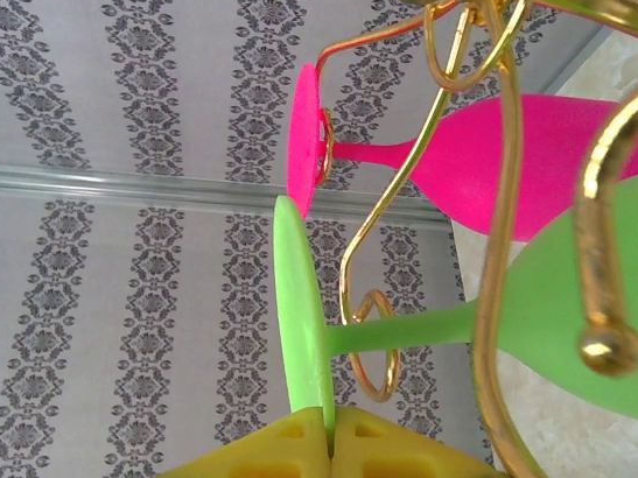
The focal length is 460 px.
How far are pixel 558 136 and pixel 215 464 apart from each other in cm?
21.8

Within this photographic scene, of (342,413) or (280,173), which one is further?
(280,173)

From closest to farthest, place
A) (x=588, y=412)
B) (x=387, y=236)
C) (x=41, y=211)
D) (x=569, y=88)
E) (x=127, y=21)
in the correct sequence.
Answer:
(x=588, y=412)
(x=127, y=21)
(x=569, y=88)
(x=41, y=211)
(x=387, y=236)

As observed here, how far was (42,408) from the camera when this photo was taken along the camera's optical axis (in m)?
0.581

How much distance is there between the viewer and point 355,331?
113 mm

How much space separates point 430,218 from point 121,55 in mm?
552

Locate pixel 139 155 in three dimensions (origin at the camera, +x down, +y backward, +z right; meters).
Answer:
(-0.122, -0.682, -0.264)

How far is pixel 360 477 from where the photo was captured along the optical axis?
64 millimetres

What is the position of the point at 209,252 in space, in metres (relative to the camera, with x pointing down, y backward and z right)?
(0.022, -0.726, -0.173)

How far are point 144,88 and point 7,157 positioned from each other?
0.269m

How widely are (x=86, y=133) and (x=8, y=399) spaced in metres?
0.363

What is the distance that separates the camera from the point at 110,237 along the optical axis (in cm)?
70.1

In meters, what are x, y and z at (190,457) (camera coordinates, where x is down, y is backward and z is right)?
(0.290, -0.594, -0.170)

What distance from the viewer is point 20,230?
2.209 feet

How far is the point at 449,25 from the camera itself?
506 millimetres

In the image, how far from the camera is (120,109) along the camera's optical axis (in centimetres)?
59.9

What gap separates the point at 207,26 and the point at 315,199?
351 mm

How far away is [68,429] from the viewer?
577 millimetres

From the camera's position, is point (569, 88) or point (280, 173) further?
point (280, 173)

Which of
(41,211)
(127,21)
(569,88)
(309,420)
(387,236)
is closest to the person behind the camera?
(309,420)

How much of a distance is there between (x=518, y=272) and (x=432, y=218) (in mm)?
724

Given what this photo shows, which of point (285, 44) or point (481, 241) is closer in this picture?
point (285, 44)

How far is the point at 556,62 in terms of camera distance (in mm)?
552
